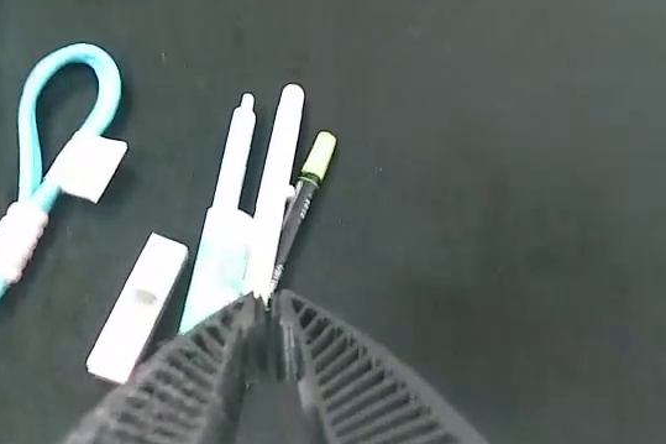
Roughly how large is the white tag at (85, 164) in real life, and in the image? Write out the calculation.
Physical span ~ 2.9 cm
Edge pixels: (69, 193), (101, 136)
Span in the image = sqrt((101 - 69)**2 + (193 - 136)**2) = 65 px
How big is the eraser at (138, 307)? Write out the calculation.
Physical span ~ 6.0 cm
Edge pixels: (104, 377), (172, 239)
Span in the image = sqrt((172 - 104)**2 + (377 - 239)**2) = 154 px
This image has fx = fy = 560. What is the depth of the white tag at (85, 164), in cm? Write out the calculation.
Depth = focal length * physical span / span in the image = 560 * 2.9 / 65 = 25.0 cm
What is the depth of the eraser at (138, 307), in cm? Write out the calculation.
Depth = focal length * physical span / span in the image = 560 * 6.0 / 154 = 21.8 cm
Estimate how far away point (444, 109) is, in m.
0.295
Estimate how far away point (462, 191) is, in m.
0.280
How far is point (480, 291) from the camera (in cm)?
26.3
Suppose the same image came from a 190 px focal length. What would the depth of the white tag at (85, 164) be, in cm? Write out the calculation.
Depth = focal length * physical span / span in the image = 190 * 2.9 / 65 = 8.5 cm
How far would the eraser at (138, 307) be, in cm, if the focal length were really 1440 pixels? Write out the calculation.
Depth = focal length * physical span / span in the image = 1440 * 6.0 / 154 = 56.1 cm
